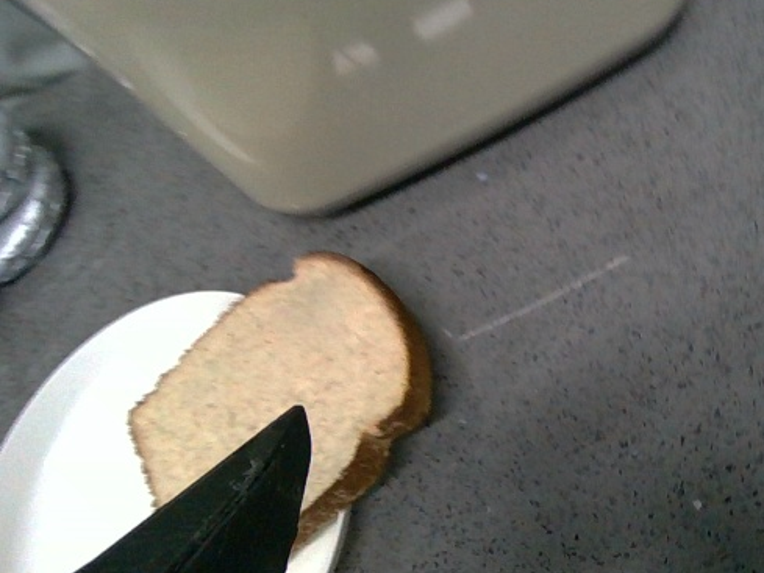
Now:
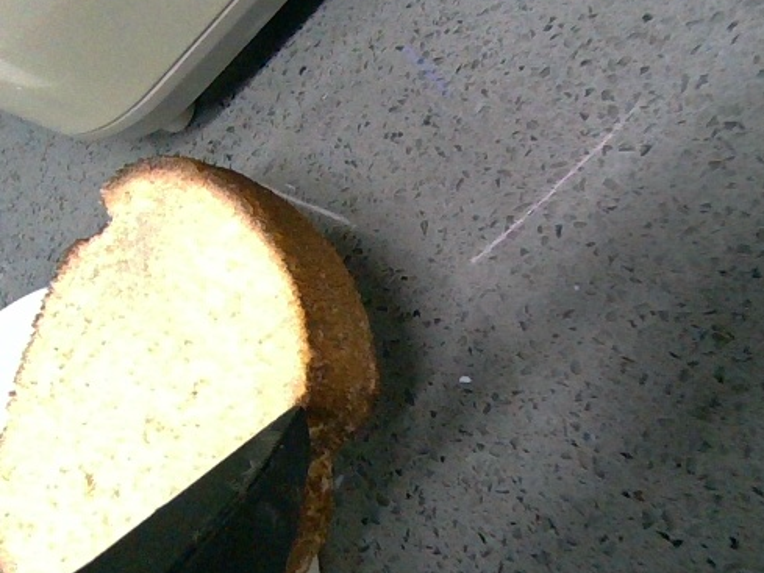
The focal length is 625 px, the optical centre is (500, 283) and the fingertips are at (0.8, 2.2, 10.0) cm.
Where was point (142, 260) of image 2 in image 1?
[309, 305]
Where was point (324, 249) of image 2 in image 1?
[418, 334]
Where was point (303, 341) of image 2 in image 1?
[406, 380]
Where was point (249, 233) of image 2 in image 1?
[385, 316]
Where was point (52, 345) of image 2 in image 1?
[227, 332]
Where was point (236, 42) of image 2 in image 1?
[381, 186]
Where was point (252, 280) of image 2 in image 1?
[379, 339]
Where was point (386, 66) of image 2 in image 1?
[464, 230]
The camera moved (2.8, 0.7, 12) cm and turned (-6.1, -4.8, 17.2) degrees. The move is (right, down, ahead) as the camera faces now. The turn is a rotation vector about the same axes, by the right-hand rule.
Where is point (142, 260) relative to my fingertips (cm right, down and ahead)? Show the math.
In image 1: (309, 305)
Lens distortion: small
Corrected for the turn = (309, 305) rotated by (6.1, 4.8, -17.2) degrees = (369, 286)
Parallax in x = 369 - 142 = 227 px
Pixels from centre = 369 - 500 = -131 px
Depth = (focal length * move right - pixels from centre * move ahead) / parallax = (625 * 2.8 - (-131) * 12) / 227 = (1750 - (-1572)) / 227 = 3322 / 227 = 14.6 cm
Right of the camera = (x - centre x) * depth / focal length = (142 - 500) * 14.6 / 625 = -8.4 cm
Down from the camera = (y - centre y) * depth / focal length = (260 - 283) * 14.6 / 625 = -0.5 cm
From the fingertips = (right, down, depth) - fingertips = (-8.4, -0.5, 14.6) - (0.8, 2.2, 10.0) = (-9.2, -2.7, 4.6) cm
Would the fingertips close on that exact spot? no
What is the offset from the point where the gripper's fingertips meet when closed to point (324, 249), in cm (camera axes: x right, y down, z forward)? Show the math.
In image 1: (418, 334)
Lens distortion: small
Corrected for the turn = (418, 334) rotated by (6.1, 4.8, -17.2) degrees = (479, 282)
Parallax in x = 479 - 324 = 155 px
Pixels from centre = 479 - 500 = -21 px
Depth = (focal length * move right - pixels from centre * move ahead) / parallax = (625 * 2.8 - (-21) * 12) / 155 = (1750 - (-252)) / 155 = 2002 / 155 = 12.9 cm
Right of the camera = (x - centre x) * depth / focal length = (324 - 500) * 12.9 / 625 = -3.6 cm
Down from the camera = (y - centre y) * depth / focal length = (249 - 283) * 12.9 / 625 = -0.7 cm
From the fingertips = (right, down, depth) - fingertips = (-3.6, -0.7, 12.9) - (0.8, 2.2, 10.0) = (-4.4, -2.9, 2.9) cm
Would the fingertips close on that exact spot? no
